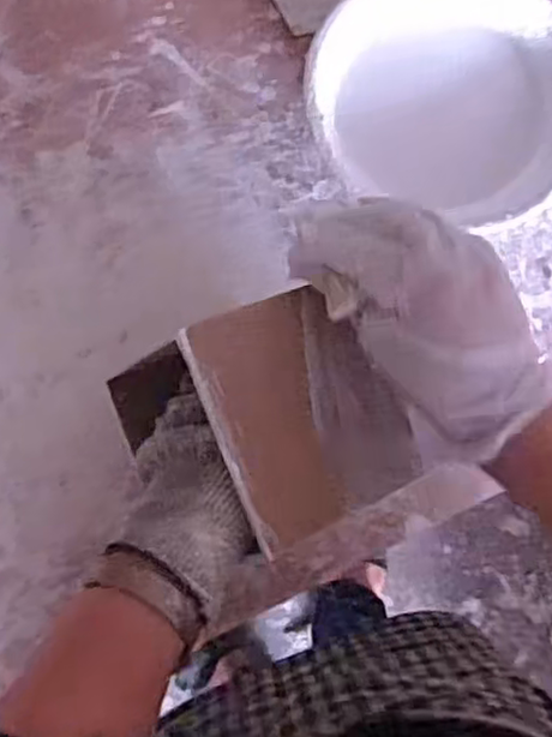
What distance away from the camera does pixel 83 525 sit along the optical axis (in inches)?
19.22

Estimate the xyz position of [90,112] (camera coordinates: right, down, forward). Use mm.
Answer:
(-124, -172, 504)

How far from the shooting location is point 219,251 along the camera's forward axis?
50.1 centimetres

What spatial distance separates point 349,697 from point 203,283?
0.874ft

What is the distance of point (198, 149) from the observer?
51.2 centimetres

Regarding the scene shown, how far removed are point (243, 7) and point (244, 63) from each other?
0.040 metres

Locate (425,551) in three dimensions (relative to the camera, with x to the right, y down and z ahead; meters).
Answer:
(0.218, 0.265, 1.226)

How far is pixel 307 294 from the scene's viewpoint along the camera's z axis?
39.6 centimetres

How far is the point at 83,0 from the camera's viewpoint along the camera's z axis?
507 mm

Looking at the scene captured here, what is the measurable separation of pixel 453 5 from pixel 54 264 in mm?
305

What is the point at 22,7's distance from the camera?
0.505 meters

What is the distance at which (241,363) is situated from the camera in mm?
369

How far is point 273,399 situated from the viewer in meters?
0.374

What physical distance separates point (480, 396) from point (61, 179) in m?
0.302

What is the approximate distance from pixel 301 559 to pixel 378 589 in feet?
2.310

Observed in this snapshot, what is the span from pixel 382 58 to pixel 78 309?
0.255m

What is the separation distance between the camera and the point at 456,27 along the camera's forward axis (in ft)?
1.612

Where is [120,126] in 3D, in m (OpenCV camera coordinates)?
(-0.104, -0.162, 0.506)

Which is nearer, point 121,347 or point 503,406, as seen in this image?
point 503,406

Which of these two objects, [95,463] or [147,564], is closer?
[147,564]

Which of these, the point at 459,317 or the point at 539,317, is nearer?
the point at 459,317
